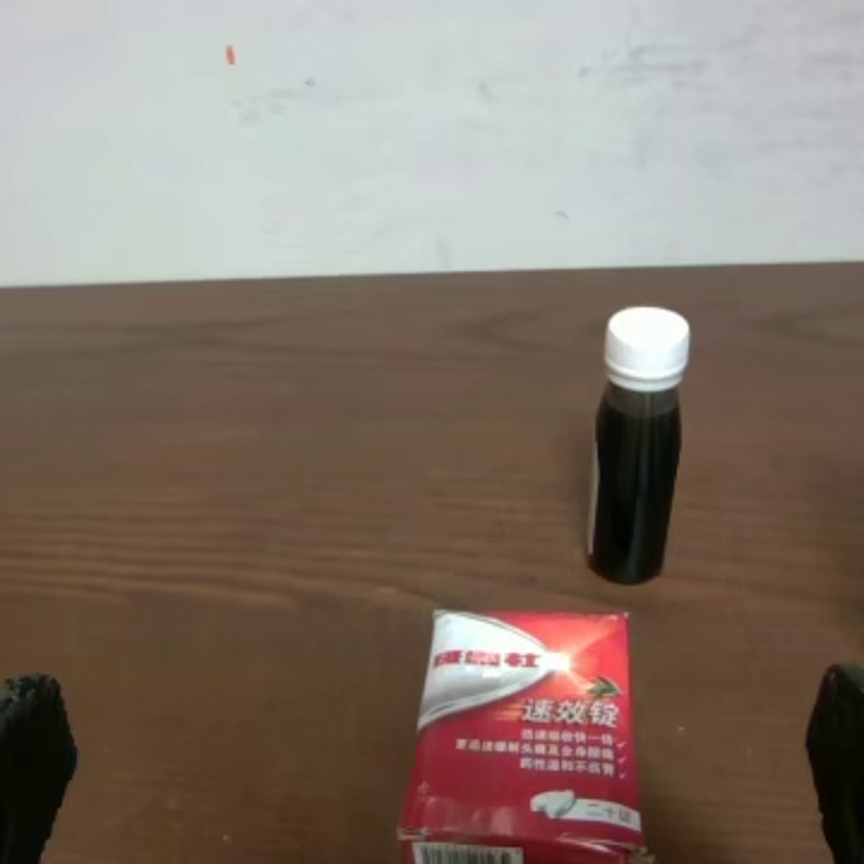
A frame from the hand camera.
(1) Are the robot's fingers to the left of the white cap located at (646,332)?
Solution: Yes.
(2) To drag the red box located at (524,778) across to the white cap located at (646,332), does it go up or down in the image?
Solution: up
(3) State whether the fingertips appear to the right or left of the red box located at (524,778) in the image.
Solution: left
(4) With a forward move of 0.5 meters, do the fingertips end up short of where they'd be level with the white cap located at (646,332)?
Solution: No.
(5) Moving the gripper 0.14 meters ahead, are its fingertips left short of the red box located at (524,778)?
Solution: No.
